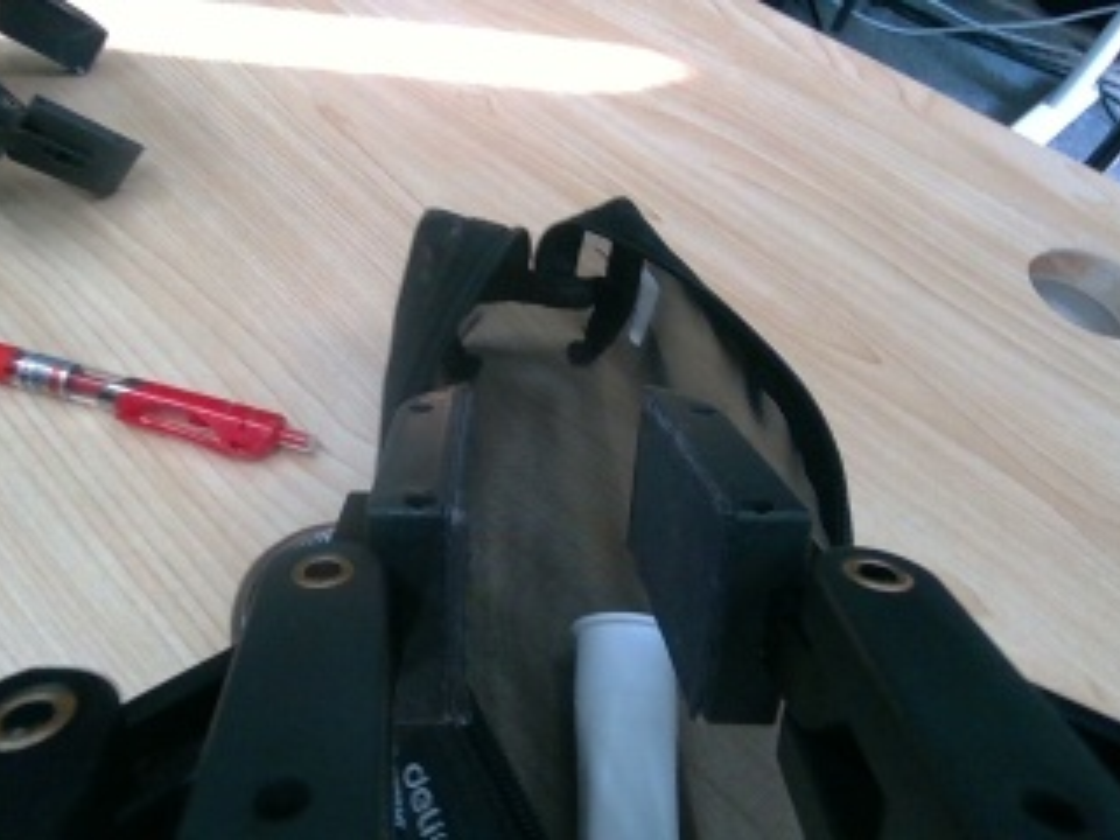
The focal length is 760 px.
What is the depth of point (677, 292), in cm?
19.9
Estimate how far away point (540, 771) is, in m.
0.183
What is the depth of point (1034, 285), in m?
0.305
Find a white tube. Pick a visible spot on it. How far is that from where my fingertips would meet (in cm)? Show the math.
Where the fingertips would meet: pixel (538, 463), depth ≈ 11.2 cm
White tube: pixel (621, 719), depth ≈ 17.9 cm
Ahead = object depth - fingertip depth = 17.9 - 11.2 = 6.7 cm
Right of the fingertips ≈ 2.5 cm
Down from the fingertips ≈ 6.4 cm
Total distance = √(ahead² + right² + down²) = √(6.7² + 2.5² + 6.4²) = 9.6 cm
